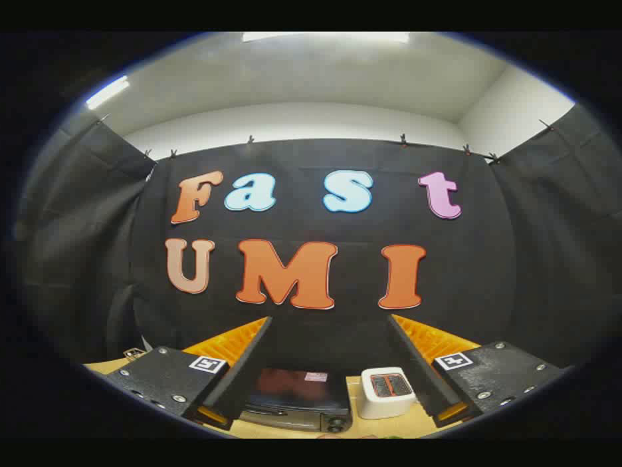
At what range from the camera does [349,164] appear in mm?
785

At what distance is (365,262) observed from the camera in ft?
2.238

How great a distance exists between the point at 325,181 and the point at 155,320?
0.972 meters

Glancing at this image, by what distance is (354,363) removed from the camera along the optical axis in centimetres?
59.7

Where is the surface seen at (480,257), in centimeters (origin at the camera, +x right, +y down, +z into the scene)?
(65.1, 9.9, 65.0)

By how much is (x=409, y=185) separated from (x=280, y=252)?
0.546 metres

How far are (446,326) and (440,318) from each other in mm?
52

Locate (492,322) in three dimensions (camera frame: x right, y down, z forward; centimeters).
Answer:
(72.6, 40.4, 57.5)

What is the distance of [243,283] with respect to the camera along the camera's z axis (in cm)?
69.6

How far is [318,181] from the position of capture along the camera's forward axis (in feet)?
2.525

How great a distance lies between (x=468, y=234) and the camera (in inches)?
26.64

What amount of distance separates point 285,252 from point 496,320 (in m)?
0.910

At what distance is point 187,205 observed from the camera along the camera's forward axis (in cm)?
80.6

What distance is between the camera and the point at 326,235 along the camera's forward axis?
0.715m
